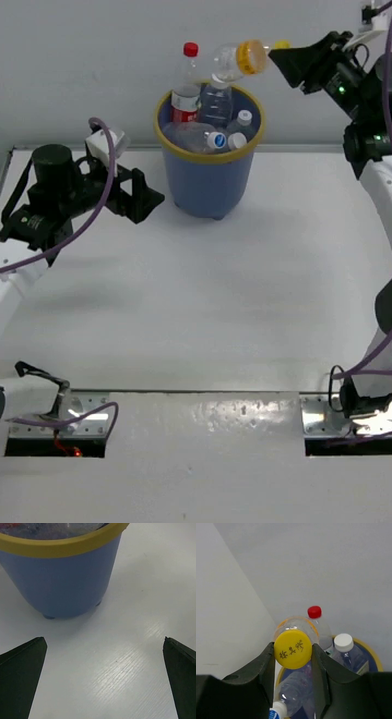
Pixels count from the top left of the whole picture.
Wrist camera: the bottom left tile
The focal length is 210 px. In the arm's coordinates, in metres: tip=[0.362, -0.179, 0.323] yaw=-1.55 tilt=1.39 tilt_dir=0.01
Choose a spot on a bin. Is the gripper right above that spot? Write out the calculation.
Bin: pixel (60, 579)
Where the gripper would land: (98, 700)
Offset right in the picture ≈ -0.062 m
Offset up in the picture ≈ 0.143 m
Picture right, in the arm's axes = (cos(yaw), sin(yaw)) = (cos(-1.55), sin(-1.55)) = (0.021, -1.000)
Picture up, in the arm's axes = (-sin(yaw), cos(yaw)) = (1.000, 0.021)
Move = offset right * picture right + offset up * picture up = -0.062 * (0.021, -1.000) + 0.143 * (1.000, 0.021) = (0.142, 0.065) m
Goal = tip + move = (0.362, -0.179) + (0.142, 0.065) = (0.504, -0.114) m
Distance to move = sqrt(0.142^2 + 0.065^2) = 0.156 m
Lined up (within 0.02 m)? 0.156 >= 0.02, so no
